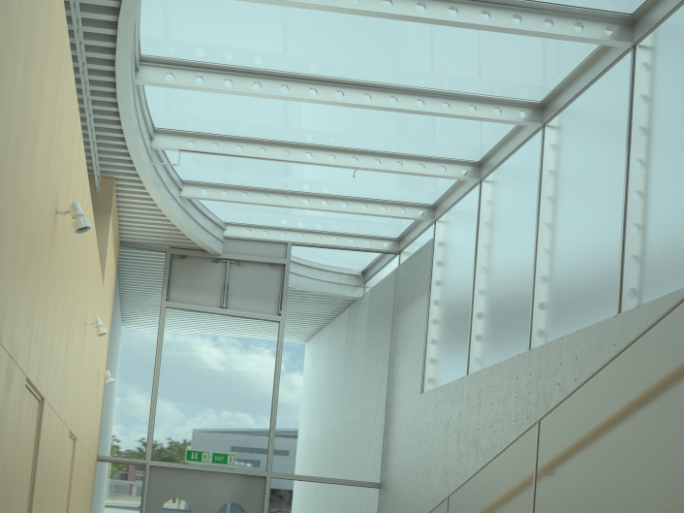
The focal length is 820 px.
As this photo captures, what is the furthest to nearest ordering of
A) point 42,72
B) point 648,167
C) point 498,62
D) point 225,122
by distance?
point 225,122, point 498,62, point 648,167, point 42,72

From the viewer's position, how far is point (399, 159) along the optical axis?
1142cm

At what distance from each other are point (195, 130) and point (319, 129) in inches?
60.1

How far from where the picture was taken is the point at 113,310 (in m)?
13.3

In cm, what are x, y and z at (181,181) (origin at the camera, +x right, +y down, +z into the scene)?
(-231, -104, 1229)

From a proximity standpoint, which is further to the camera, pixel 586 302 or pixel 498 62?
pixel 498 62

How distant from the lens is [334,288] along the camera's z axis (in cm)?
1433

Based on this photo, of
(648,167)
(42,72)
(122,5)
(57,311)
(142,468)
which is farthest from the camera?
(142,468)

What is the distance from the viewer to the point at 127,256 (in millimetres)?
13613

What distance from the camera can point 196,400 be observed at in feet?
43.3

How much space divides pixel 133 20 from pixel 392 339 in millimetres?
8060

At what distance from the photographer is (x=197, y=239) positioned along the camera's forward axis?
1313cm

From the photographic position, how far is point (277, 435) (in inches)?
525

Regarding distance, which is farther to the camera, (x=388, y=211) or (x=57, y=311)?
(x=388, y=211)

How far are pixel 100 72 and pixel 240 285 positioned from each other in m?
6.09

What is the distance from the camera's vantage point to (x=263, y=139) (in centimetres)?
1094

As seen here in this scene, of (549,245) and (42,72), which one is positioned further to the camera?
(549,245)

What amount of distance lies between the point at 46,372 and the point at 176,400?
7.98m

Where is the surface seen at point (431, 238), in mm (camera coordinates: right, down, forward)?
(1368, -239, 13247)

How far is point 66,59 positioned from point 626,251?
16.5ft

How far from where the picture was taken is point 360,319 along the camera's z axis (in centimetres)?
1428

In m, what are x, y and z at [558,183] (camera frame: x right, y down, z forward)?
(2.28, -0.71, 9.37)

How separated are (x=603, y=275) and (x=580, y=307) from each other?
16.7 inches
